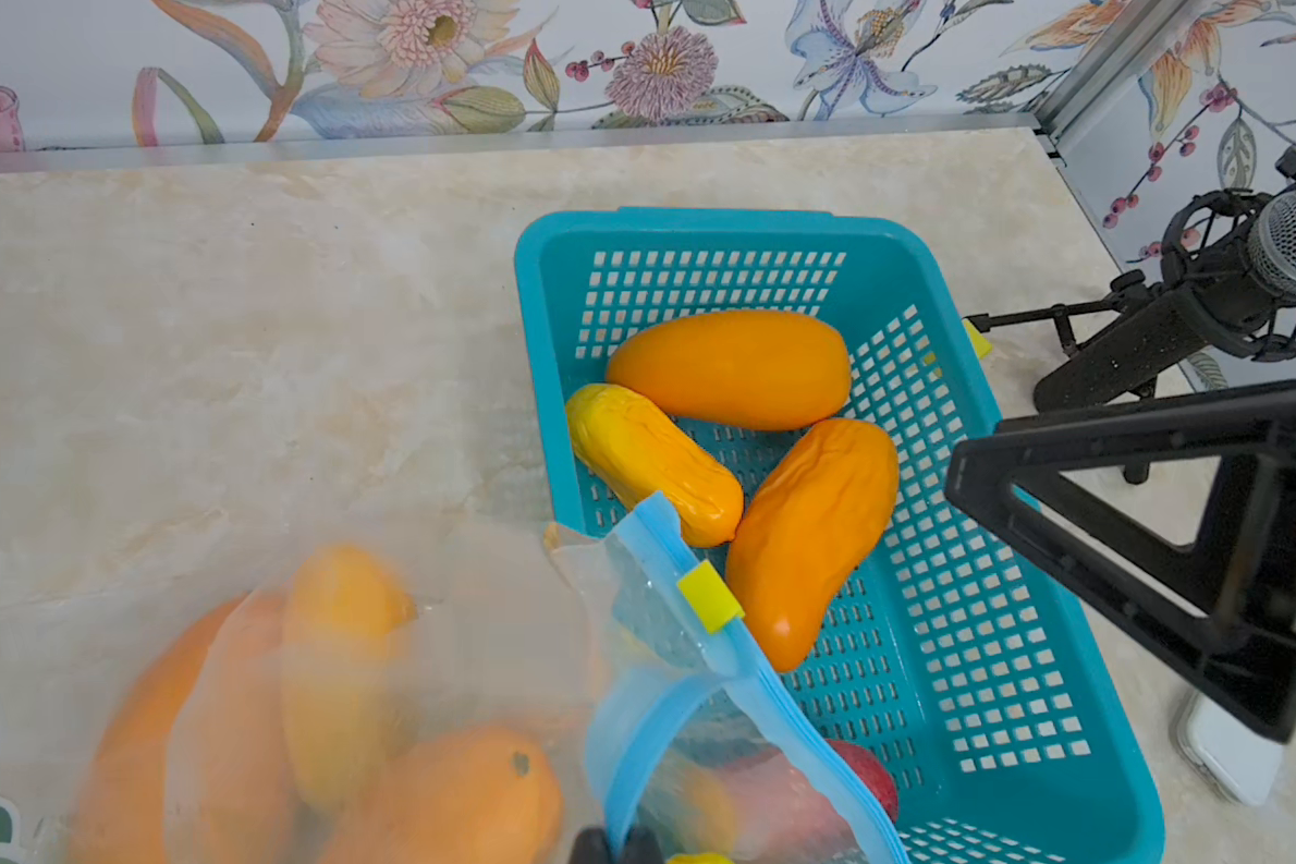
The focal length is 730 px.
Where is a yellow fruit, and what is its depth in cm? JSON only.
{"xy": [632, 445], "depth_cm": 39.7}
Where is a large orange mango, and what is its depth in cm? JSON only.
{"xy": [748, 368], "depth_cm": 42.2}
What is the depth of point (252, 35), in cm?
43.7
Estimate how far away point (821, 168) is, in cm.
62.2
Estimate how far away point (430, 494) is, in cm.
41.9
